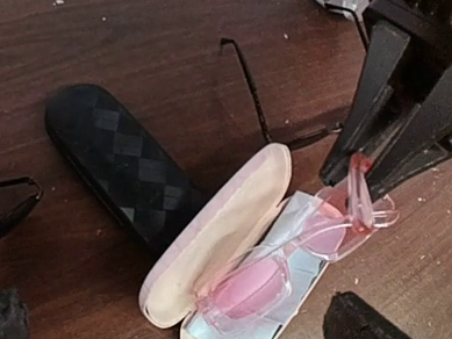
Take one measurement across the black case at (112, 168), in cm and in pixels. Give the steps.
Actual size ≈ 6.1 cm
Endpoints: (90, 189), (150, 136)
Size in pixels = √((150 - 90)² + (189 - 136)²) = 80 px
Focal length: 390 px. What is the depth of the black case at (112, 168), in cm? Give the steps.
Distance = focal length × actual size / size in pixels = 390 × 6.1 / 80 = 29.7 cm
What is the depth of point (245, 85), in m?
0.377
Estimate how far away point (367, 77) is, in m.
0.160
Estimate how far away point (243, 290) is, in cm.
25.9
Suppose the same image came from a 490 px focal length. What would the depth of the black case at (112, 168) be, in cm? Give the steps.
Distance = focal length × actual size / size in pixels = 490 × 6.1 / 80 = 37.4 cm
